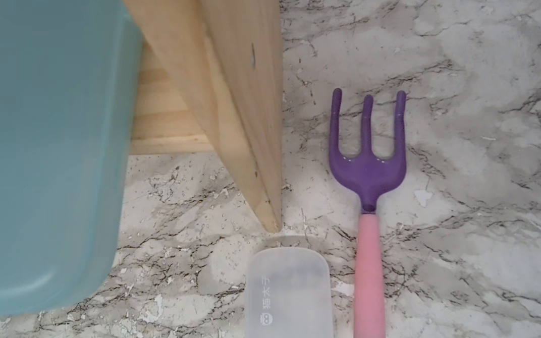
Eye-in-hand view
Looking through the camera, the purple garden fork at pixel (368, 158) is about 333 mm away.
Along the camera's viewing axis, the point at (328, 189) is 334 mm out.
Between the point at (188, 86) and the point at (284, 186), the greater distance from the camera belongs to the point at (284, 186).
Taking depth into account, the purple garden fork at pixel (368, 158) and the marble table at pixel (492, 43) are 173 mm apart.
From where the picture was taken, the marble table at pixel (492, 43) is about 368 mm away.
The depth of the point at (399, 92) is 346 mm.
